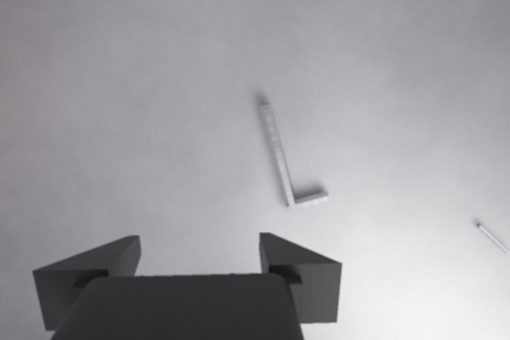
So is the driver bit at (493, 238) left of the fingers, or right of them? Right
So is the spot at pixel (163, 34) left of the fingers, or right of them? Left
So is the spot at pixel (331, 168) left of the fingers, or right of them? Right
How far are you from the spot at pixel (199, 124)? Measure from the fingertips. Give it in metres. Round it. 0.11 m
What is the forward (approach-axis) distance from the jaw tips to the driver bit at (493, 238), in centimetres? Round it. 9 cm
